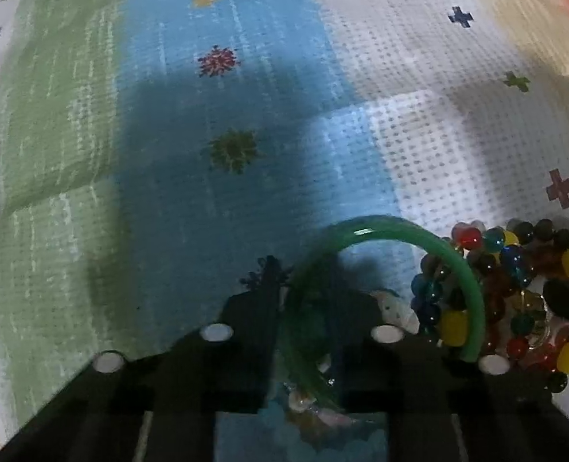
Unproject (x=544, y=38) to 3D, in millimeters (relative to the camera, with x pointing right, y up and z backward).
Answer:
(162, 113, -150)

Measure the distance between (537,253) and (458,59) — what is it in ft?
0.340

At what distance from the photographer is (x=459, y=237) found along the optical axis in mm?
130

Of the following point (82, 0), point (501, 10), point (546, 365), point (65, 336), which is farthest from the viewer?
point (82, 0)

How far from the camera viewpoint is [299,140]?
5.69 inches

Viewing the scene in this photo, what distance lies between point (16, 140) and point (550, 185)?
285mm

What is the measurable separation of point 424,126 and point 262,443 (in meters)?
0.149

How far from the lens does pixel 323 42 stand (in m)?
0.157

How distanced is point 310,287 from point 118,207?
0.090 meters

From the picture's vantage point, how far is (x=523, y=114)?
13.7cm

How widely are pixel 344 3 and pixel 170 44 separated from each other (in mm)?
99

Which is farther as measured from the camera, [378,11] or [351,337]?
[378,11]

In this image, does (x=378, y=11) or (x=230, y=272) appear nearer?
(x=230, y=272)

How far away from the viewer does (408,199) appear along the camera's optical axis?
136mm

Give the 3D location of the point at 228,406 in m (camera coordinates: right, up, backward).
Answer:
(-0.012, -0.039, -0.070)

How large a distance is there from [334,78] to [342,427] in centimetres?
15.1

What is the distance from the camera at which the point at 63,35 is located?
0.567ft

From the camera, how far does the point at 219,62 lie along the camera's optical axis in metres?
0.158

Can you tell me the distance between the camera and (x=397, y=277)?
131 mm

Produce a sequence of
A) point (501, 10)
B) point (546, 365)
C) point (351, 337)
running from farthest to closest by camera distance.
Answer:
point (501, 10) > point (546, 365) > point (351, 337)

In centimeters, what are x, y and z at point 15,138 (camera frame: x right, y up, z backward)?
(-15.8, 4.7, -15.6)

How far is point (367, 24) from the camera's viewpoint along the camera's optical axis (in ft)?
0.516

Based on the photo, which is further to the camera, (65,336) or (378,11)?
(378,11)
